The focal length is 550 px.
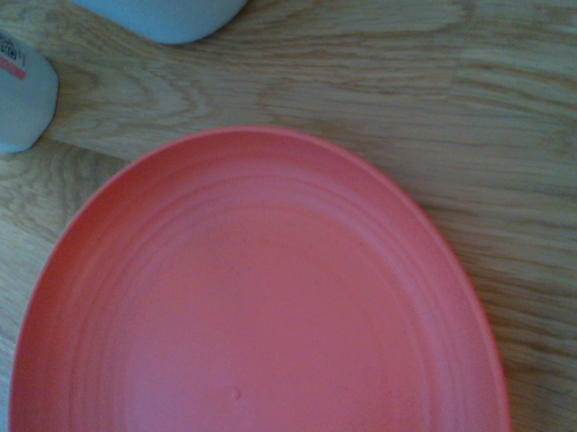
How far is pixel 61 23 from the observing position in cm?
30.4

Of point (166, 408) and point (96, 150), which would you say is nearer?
point (166, 408)

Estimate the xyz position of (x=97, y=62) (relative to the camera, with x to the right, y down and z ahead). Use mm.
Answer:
(-99, -77, 284)

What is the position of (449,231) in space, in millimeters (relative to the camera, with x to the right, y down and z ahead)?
(54, 7, 187)

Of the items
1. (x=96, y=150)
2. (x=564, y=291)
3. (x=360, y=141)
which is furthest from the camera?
(x=96, y=150)

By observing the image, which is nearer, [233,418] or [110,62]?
[233,418]

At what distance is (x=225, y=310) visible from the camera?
21.7 centimetres

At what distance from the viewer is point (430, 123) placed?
19.7cm

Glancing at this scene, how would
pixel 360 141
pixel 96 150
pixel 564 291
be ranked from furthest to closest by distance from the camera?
pixel 96 150 → pixel 360 141 → pixel 564 291

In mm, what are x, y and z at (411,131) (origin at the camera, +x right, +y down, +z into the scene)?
(44, -29, 199)

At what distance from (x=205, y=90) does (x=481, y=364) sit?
6.39 inches

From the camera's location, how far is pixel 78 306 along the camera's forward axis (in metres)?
0.23

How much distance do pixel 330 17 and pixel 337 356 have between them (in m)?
0.13

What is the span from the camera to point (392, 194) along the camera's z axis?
0.18 metres

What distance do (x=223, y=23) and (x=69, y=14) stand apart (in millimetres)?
109

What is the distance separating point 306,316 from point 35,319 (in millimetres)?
113

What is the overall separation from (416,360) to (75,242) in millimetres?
143

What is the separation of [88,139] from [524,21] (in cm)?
20.3

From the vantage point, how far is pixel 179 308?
0.746 feet

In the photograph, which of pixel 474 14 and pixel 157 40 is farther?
pixel 157 40

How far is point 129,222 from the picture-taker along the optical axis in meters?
0.23

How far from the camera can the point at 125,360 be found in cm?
23.0

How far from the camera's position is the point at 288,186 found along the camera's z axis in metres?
0.21
